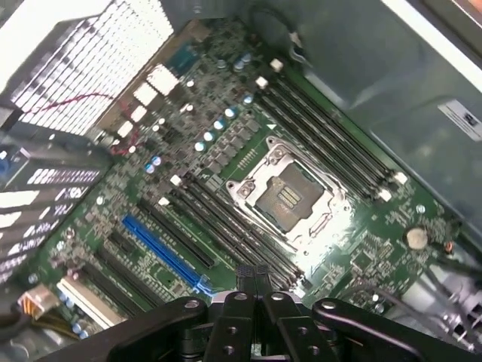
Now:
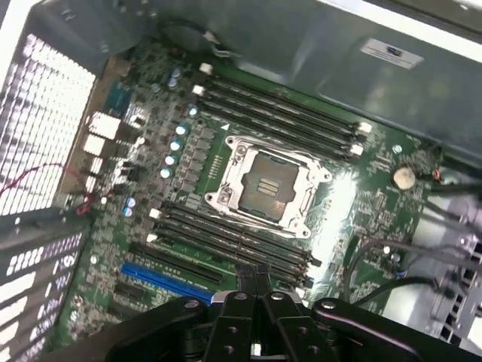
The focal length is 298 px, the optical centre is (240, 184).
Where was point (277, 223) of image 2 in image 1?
[284, 234]
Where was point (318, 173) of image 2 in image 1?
[339, 203]
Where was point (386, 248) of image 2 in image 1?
[375, 296]
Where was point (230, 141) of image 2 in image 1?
[271, 141]
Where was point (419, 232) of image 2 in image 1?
[410, 293]
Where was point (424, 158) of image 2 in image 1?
[442, 227]
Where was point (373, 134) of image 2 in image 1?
[404, 187]
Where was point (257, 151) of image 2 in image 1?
[292, 160]
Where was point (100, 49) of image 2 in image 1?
[192, 8]
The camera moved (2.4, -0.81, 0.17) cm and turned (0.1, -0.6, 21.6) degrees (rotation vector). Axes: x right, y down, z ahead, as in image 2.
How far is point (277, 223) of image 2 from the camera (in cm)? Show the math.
In image 1: (284, 234)
Lens distortion: small
Without the rotation = (284, 234) rotated by (-0.1, 0.6, -21.6) degrees = (303, 214)
Disparity in x = 303 - 277 = 26 px
Pixels from centre = 303 - 240 = 63 px
Depth = (focal length × move right - pixels from centre × move ahead) / disparity = (298 × 2.4 - 63 × 0.17) / 26 = (715.2 - 10.71) / 26 = 704.49 / 26 = 27.1 cm
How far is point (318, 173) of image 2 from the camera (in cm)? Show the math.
In image 1: (339, 203)
Lens distortion: small
Without the rotation = (339, 203) rotated by (-0.1, 0.6, -21.6) degrees = (343, 165)
Disparity in x = 343 - 318 = 25 px
Pixels from centre = 343 - 240 = 103 px
Depth = (focal length × move right - pixels from centre × move ahead) / disparity = (298 × 2.4 - 103 × 0.17) / 25 = (715.2 - 17.51) / 25 = 697.69 / 25 = 27.9 cm
